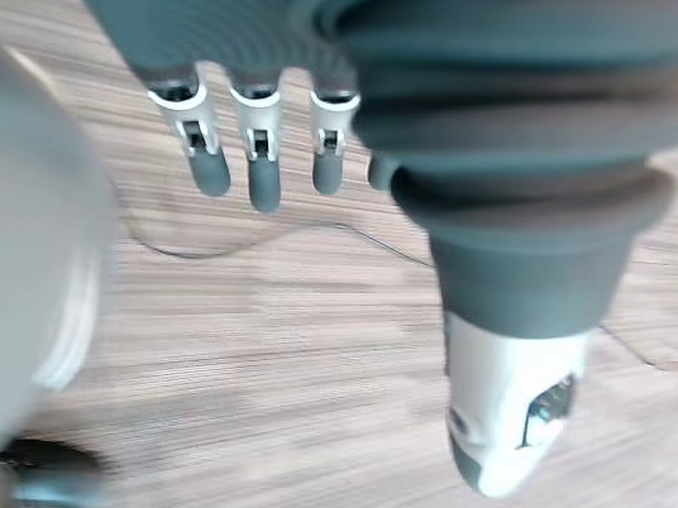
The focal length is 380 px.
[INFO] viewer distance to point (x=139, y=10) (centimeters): 6.3
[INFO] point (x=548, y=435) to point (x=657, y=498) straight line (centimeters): 160.9
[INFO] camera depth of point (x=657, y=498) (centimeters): 119.7
